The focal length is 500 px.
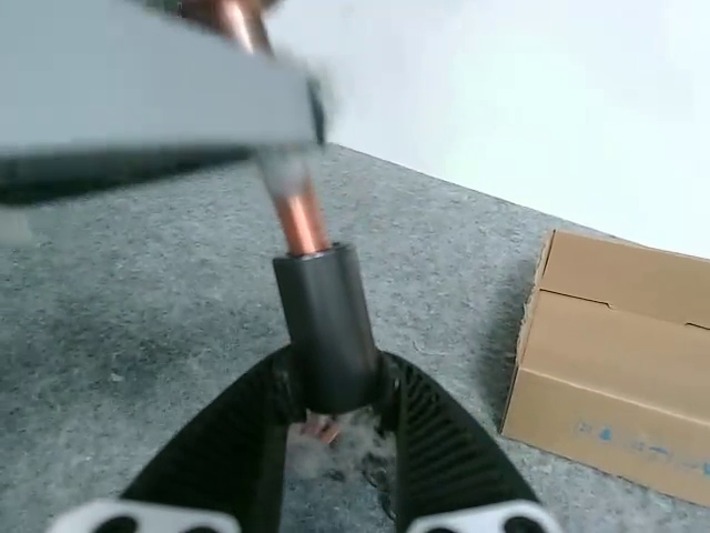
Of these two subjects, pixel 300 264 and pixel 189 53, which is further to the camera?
pixel 300 264

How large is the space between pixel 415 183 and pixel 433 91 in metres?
0.093

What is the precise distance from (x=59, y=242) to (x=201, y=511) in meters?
0.411

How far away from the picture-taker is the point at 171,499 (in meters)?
0.076

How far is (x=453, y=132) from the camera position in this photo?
51.1 cm

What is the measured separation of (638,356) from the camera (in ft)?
1.025

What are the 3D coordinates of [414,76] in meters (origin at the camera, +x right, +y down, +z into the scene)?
(0.048, -0.196, 0.513)

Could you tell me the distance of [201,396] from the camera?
0.277 metres

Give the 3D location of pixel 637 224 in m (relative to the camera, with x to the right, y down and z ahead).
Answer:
(0.232, -0.037, 0.433)

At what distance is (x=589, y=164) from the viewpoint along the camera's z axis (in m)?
0.439

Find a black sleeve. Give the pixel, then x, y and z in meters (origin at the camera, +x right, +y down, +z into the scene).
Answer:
[327, 327], at (-0.009, 0.013, 0.112)

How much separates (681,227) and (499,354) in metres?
0.220

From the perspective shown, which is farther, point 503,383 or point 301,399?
point 503,383

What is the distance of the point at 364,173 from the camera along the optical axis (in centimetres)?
55.2

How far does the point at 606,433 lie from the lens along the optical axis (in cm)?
23.1

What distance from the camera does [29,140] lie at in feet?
0.168

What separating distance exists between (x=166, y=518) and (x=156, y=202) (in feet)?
1.488

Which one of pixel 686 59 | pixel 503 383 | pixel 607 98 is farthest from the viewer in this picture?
pixel 607 98
